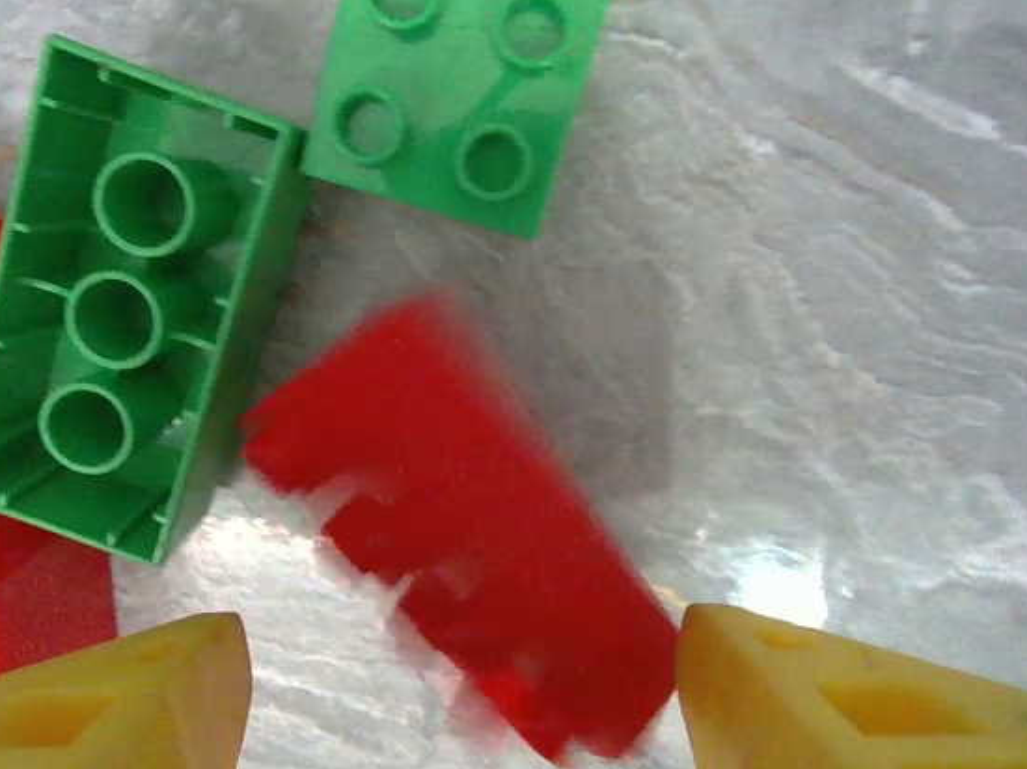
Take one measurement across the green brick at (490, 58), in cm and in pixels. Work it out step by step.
Physical size ≈ 3.1 cm
Opposite edges: (337, 20), (585, 82)
Apparent size = √((585 - 337)² + (82 - 20)²) = 256 px
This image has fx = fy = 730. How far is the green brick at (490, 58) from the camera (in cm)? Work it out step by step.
Depth = focal length · physical size / apparent size = 730 · 3.1 / 256 = 8.8 cm
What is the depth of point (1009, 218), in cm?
10.9
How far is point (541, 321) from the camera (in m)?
0.115
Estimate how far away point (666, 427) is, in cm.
11.8
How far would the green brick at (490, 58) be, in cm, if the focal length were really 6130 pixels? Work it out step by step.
Depth = focal length · physical size / apparent size = 6130 · 3.1 / 256 = 74.2 cm
